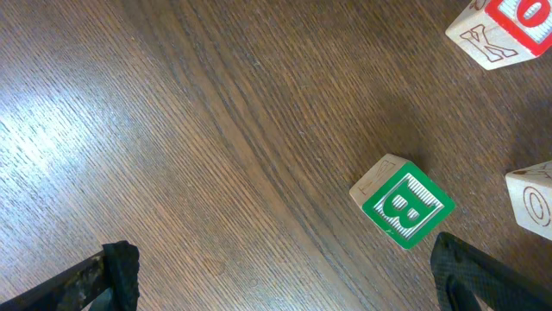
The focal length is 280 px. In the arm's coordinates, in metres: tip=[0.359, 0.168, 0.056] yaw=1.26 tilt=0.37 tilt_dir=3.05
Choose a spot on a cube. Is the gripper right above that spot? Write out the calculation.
Cube: pixel (528, 180)
Going straight down, the gripper lands at: (284, 206)
Offset right in the image ≈ 0.115 m
Offset up in the image ≈ 0.020 m
Image right, in the arm's axes = (cos(yaw), sin(yaw)) = (cos(1.26), sin(1.26)) = (0.306, 0.952)
Image up, in the arm's axes = (-sin(yaw), cos(yaw)) = (-0.952, 0.306)
Move = offset right * image right + offset up * image up = 0.115 * (0.306, 0.952) + 0.020 * (-0.952, 0.306) = (0.016, 0.116) m
Goal = tip + move = (0.359, 0.168) + (0.016, 0.116) = (0.375, 0.284) m
Distance to move = sqrt(0.016^2 + 0.116^2) = 0.117 m
Lined up (within 0.02 m)? 0.117 >= 0.02, so no
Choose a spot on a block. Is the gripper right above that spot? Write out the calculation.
Block: pixel (501, 29)
Going straight down, the gripper lands at: (284, 206)
Offset right in the image ≈ 0.089 m
Offset up in the image ≈ 0.083 m
Image right, in the arm's axes = (cos(yaw), sin(yaw)) = (cos(1.26), sin(1.26)) = (0.306, 0.952)
Image up, in the arm's axes = (-sin(yaw), cos(yaw)) = (-0.952, 0.306)
Move = offset right * image right + offset up * image up = 0.089 * (0.306, 0.952) + 0.083 * (-0.952, 0.306) = (-0.052, 0.110) m
Goal = tip + move = (0.359, 0.168) + (-0.052, 0.110) = (0.307, 0.278) m
Distance to move = sqrt((-0.052)^2 + 0.110^2) = 0.122 m
Lined up (within 0.02 m)? 0.122 >= 0.02, so no
